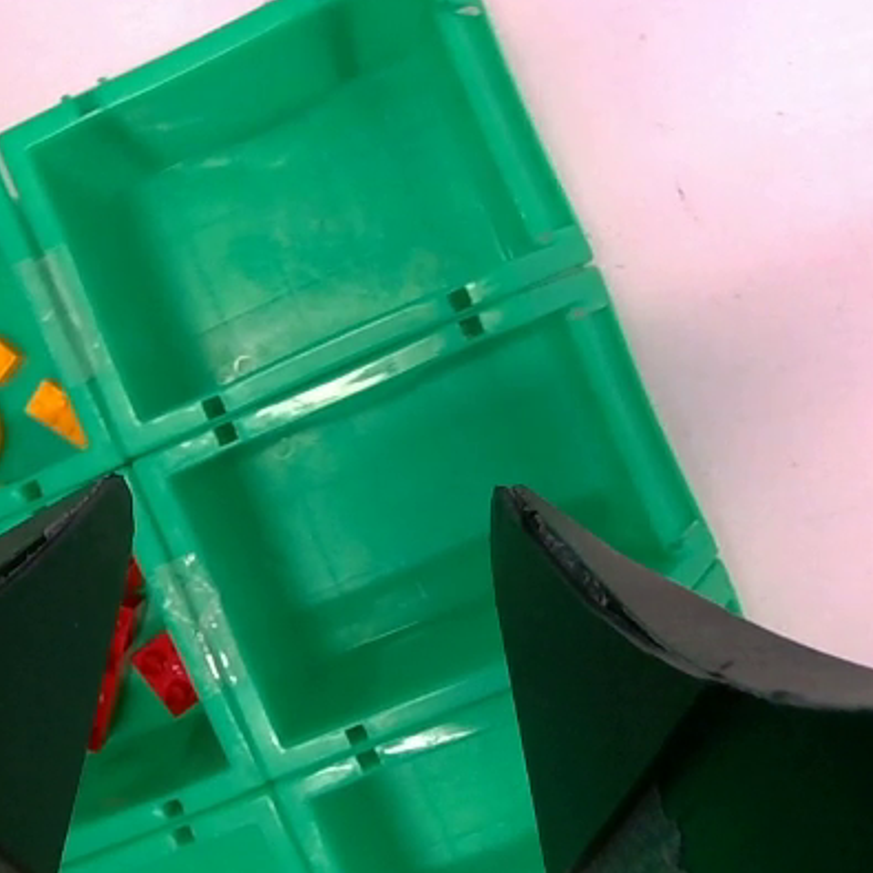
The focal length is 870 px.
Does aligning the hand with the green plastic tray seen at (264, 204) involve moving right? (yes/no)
No.
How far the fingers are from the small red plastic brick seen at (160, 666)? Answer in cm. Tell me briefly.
About 23.9 centimetres straight-line.
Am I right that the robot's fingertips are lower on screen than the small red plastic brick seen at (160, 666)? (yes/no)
No.
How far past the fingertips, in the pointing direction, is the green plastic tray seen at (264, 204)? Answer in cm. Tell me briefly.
Approximately 21.2 centimetres.
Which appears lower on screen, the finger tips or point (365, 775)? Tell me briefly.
Point (365, 775) is lower in the image.
